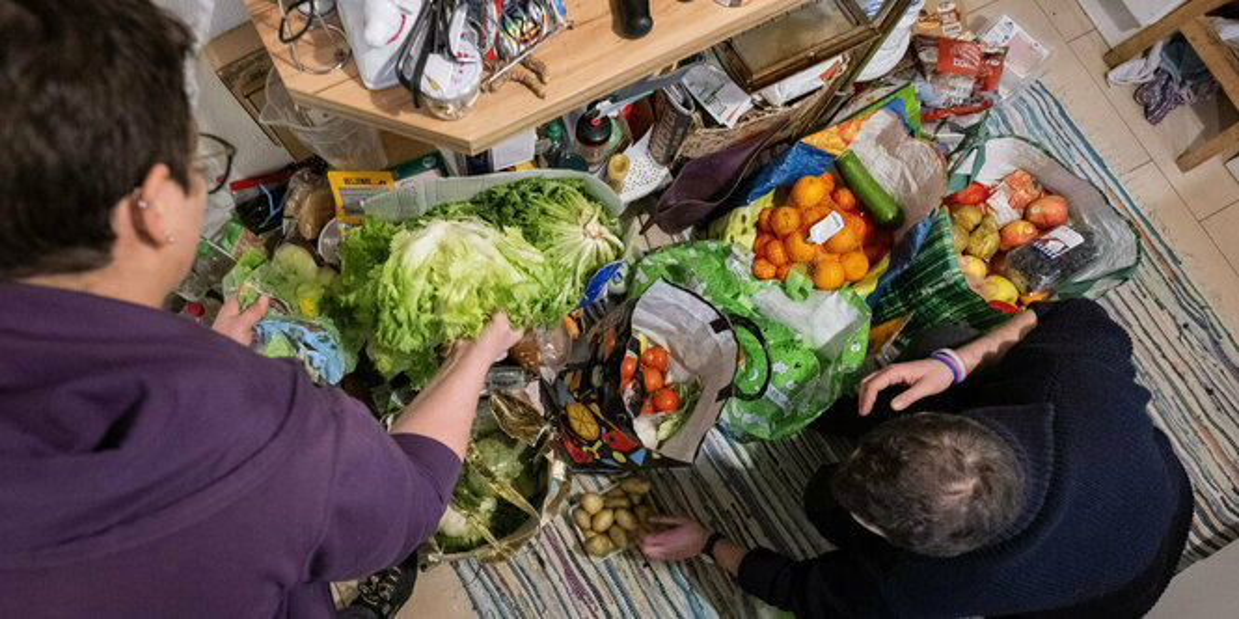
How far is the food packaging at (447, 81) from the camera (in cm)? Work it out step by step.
Edge pixels: (461, 44), (461, 117)
Real size ≈ 13.2 cm
Apparent size = 117 − 44 = 73 px
Focal length ≈ 740 px
Distance from the camera = focal length × real size ÷ apparent size = 740 × 13.2 ÷ 73 = 133.8 cm
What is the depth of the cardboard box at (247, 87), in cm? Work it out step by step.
Edge pixels: (228, 30), (297, 160)
Real size ≈ 37.1 cm
Apparent size = √((297 − 228)² + (160 − 30)²) = 147 px
Distance from the camera = focal length × real size ÷ apparent size = 740 × 37.1 ÷ 147 = 186.8 cm
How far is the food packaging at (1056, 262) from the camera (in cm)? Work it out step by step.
Edge pixels: (1008, 278), (1094, 236)
Real size ≈ 31.8 cm
Apparent size = √((1094 − 1008)² + (278 − 236)²) = 96 px
Distance from the camera = focal length × real size ÷ apparent size = 740 × 31.8 ÷ 96 = 245.1 cm
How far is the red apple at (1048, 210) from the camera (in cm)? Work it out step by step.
Edge pixels: (1024, 212), (1068, 212)
Real size ≈ 14.9 cm
Apparent size = 1068 − 1024 = 44 px
Distance from the camera = focal length × real size ÷ apparent size = 740 × 14.9 ÷ 44 = 250.6 cm
